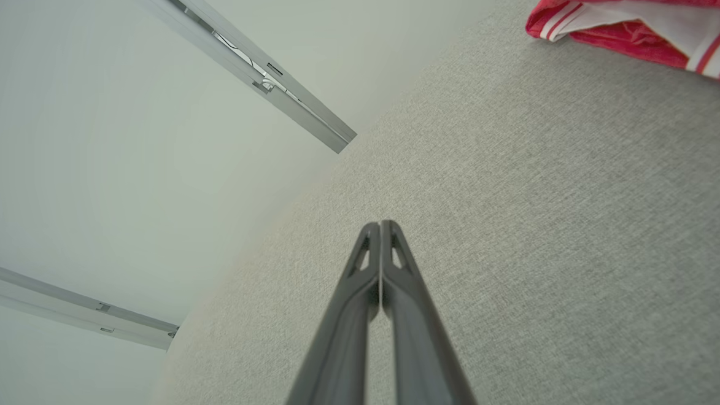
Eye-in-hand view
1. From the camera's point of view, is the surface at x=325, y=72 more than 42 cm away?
Yes.
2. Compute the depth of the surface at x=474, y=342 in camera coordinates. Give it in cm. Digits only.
16.2
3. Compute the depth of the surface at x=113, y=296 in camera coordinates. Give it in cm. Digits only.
103.3
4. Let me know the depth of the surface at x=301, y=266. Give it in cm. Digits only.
33.4
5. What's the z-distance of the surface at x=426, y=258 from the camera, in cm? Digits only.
21.0
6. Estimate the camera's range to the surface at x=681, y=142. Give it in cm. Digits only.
13.5
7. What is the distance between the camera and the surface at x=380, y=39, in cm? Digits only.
63.3
